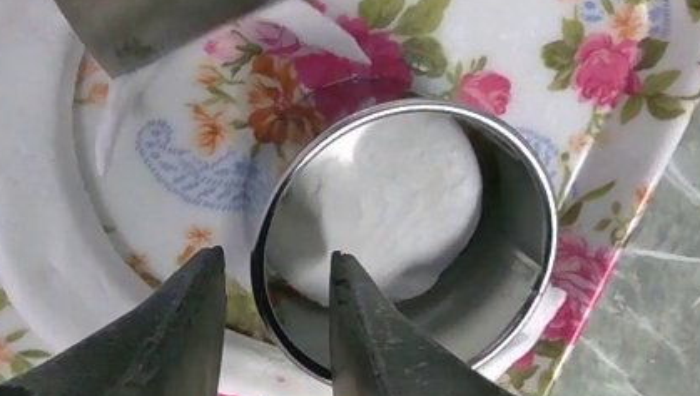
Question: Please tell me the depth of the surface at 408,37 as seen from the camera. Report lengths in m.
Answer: 0.159 m

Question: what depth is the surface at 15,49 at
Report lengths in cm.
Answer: 13.5 cm

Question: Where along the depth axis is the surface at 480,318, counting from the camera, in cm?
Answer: 15.6 cm

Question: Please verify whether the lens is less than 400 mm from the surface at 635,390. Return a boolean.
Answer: true

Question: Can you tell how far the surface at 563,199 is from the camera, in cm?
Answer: 18.3 cm

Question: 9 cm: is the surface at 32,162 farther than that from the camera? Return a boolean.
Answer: true

